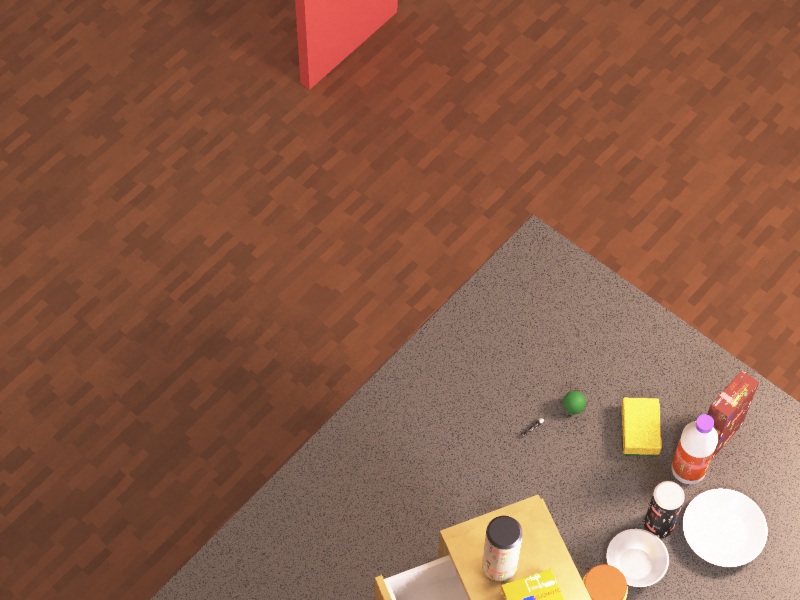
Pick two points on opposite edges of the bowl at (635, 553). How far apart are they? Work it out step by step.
Real size: about 10.4 cm
Edges: (617, 534), (659, 578)
Apparent size = sqrt((659 - 617)^2 + (578 - 534)^2) = 61 px
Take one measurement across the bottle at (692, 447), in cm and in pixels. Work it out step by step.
Real size: about 6.0 cm
Edges: (679, 443), (712, 455)
Apparent size = sqrt((712 - 679)^2 + (455 - 443)^2) = 35 px
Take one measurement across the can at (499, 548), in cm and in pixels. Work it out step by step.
Real size: about 5.2 cm
Edges: (484, 546), (519, 551)
Apparent size = sqrt((519 - 484)^2 + (551 - 546)^2) = 35 px
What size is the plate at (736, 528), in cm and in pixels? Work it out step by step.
Real size: about 14.6 cm
Edges: (683, 528), (766, 528)
Apparent size = 766 - 683 = 83 px
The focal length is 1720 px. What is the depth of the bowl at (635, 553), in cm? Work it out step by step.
Depth = focal length * real size / apparent size = 1720 * 10.4 / 61 = 293.2 cm
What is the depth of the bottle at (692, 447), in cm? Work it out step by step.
Depth = focal length * real size / apparent size = 1720 * 6.0 / 35 = 294.9 cm
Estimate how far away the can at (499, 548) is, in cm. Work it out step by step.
Depth = focal length * real size / apparent size = 1720 * 5.2 / 35 = 255.5 cm
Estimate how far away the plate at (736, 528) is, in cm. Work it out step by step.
Depth = focal length * real size / apparent size = 1720 * 14.6 / 83 = 302.6 cm
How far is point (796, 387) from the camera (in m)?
3.930
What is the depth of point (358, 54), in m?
4.410
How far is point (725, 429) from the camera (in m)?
3.028
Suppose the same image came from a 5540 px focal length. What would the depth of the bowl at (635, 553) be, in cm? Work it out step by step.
Depth = focal length * real size / apparent size = 5540 * 10.4 / 61 = 944.5 cm
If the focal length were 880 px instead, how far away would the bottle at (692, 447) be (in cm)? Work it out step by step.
Depth = focal length * real size / apparent size = 880 * 6.0 / 35 = 150.9 cm
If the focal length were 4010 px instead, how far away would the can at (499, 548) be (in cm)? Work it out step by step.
Depth = focal length * real size / apparent size = 4010 * 5.2 / 35 = 595.8 cm
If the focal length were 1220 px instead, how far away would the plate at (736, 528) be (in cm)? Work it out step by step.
Depth = focal length * real size / apparent size = 1220 * 14.6 / 83 = 214.6 cm
